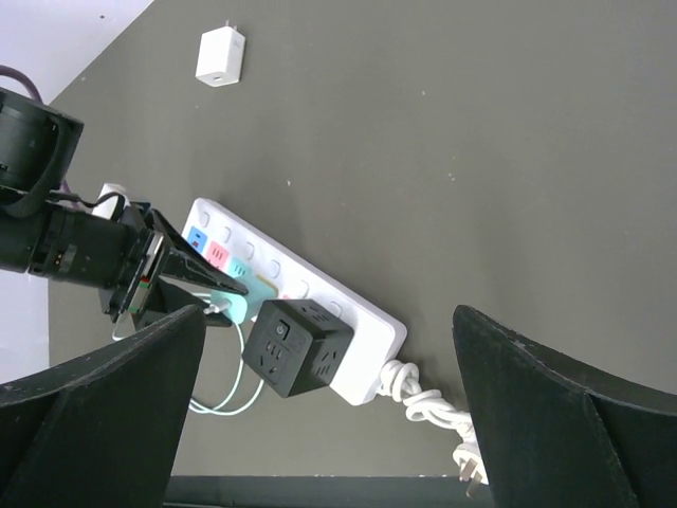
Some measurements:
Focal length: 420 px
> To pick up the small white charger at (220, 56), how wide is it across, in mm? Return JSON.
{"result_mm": 57}
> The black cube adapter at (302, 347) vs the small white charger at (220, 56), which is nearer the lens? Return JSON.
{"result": "black cube adapter"}
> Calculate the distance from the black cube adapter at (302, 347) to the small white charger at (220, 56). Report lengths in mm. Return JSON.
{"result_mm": 384}
